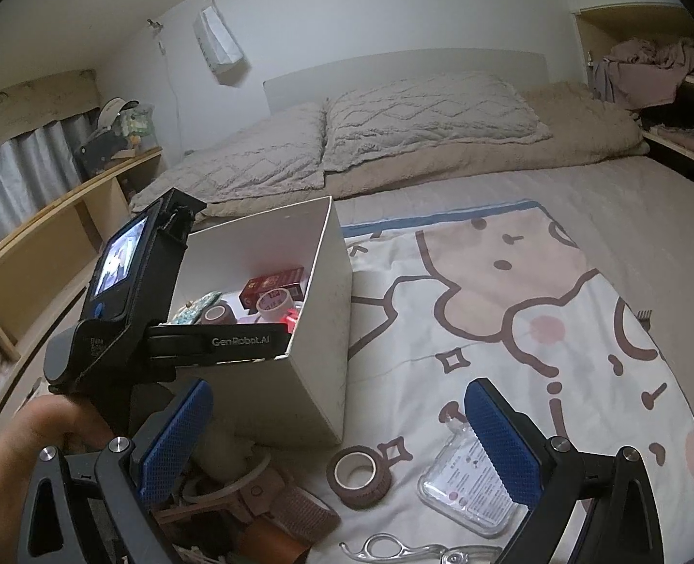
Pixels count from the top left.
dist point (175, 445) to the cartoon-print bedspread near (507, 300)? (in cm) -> 32.0 centimeters
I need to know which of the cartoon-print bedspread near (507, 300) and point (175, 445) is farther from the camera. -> the cartoon-print bedspread near (507, 300)
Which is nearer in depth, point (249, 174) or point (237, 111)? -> point (249, 174)
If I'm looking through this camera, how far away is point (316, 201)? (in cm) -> 36.3 centimeters
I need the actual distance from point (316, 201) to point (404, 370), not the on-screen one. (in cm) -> 22.6 centimeters
